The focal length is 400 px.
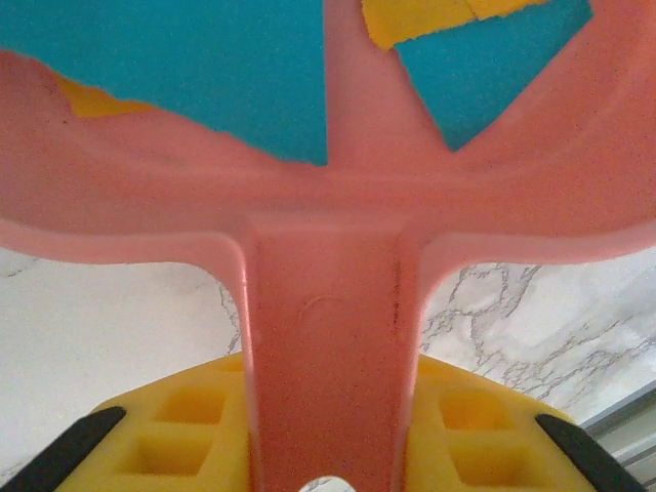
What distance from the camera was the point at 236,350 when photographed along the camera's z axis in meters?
0.142

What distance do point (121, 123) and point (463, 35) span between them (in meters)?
0.068

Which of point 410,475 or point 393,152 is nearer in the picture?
point 410,475

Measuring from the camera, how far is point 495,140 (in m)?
0.080

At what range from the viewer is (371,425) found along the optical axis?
0.214ft

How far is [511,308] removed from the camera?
139 mm

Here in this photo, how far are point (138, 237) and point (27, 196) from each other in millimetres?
22

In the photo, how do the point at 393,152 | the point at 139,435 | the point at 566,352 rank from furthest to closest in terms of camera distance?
the point at 566,352 > the point at 393,152 > the point at 139,435

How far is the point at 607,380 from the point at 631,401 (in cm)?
2.2

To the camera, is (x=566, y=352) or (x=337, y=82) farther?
(x=566, y=352)

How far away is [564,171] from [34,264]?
0.141m

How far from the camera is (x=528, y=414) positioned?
64mm

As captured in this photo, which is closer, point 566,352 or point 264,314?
point 264,314

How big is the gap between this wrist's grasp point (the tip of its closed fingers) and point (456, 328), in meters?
0.066

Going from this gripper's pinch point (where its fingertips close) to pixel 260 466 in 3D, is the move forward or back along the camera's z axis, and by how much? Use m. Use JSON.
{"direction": "back", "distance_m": 0.032}

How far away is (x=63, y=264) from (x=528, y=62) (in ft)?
0.436

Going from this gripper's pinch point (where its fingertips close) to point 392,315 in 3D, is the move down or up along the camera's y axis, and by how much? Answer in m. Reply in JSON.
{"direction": "up", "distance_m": 0.019}

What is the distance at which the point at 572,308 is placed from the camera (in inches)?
5.57

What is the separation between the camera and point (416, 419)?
68 mm

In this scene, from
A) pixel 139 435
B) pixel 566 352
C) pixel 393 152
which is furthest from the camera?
pixel 566 352

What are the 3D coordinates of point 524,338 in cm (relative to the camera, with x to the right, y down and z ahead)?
(7.4, 3.5, 14.8)

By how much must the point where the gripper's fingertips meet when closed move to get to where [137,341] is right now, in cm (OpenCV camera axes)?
(-6.6, 0.4, 4.3)

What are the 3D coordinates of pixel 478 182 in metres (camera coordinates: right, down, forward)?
(0.029, -0.012, 0.077)

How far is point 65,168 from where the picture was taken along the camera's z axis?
0.235 feet

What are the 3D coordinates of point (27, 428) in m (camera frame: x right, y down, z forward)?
(-0.120, 0.074, 0.160)

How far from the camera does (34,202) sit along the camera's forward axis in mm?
62

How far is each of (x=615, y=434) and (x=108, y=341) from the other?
0.731ft
